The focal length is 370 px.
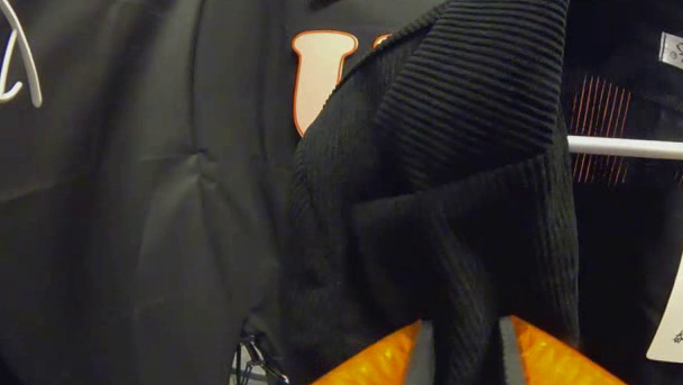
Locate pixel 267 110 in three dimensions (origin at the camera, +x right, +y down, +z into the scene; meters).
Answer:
(-0.197, -0.224, 0.881)

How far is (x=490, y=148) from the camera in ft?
0.31

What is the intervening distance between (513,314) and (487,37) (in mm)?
105

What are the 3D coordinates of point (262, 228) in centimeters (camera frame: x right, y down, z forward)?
(-22.4, 11.3, 98.6)

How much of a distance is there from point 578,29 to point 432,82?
0.251ft

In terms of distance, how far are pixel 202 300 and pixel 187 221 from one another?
0.23 m

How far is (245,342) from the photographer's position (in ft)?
3.32

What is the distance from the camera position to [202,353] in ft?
2.78

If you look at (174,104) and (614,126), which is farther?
(174,104)

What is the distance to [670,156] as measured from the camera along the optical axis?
0.285 feet

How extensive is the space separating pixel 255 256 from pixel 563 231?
38.55 inches

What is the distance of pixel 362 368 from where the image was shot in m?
0.10

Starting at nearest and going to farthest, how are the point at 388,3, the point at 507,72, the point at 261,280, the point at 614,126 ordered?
the point at 507,72 → the point at 614,126 → the point at 388,3 → the point at 261,280

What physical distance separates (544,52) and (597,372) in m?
0.11

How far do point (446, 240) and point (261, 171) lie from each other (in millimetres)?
878

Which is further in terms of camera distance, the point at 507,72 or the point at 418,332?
the point at 418,332

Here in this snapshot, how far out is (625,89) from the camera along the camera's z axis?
4.03 inches

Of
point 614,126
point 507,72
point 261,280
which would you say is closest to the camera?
point 507,72

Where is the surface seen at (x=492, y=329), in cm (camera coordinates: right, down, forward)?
(4.7, 5.5, 10.6)

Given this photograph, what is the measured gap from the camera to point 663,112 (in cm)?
9.3

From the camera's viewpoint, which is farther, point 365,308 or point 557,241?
point 365,308

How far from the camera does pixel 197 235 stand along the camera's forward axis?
880 mm

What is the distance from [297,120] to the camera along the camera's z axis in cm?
83.0
